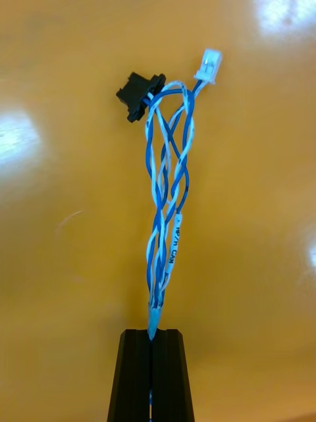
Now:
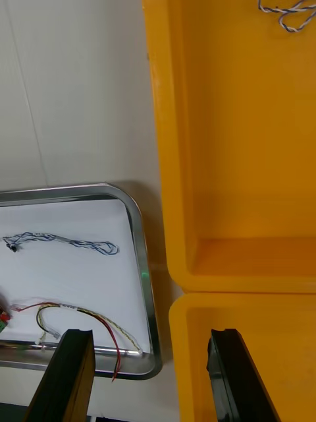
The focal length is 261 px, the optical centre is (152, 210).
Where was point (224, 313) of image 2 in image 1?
out of view
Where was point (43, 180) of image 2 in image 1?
out of view
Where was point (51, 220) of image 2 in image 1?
out of view
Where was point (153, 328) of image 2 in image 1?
out of view
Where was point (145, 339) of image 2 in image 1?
out of view
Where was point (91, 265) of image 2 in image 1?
out of view
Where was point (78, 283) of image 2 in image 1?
out of view
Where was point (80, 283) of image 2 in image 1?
out of view
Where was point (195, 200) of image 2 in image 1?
out of view
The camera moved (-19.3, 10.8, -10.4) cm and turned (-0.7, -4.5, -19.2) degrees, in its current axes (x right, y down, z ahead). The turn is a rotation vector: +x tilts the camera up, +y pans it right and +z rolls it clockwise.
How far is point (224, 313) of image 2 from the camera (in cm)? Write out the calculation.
In image 1: out of view, so can't triangulate
Depth by eye ≈ 30.6 cm
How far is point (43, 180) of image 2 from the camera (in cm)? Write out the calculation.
In image 1: out of view, so can't triangulate
Depth by eye ≈ 29.6 cm
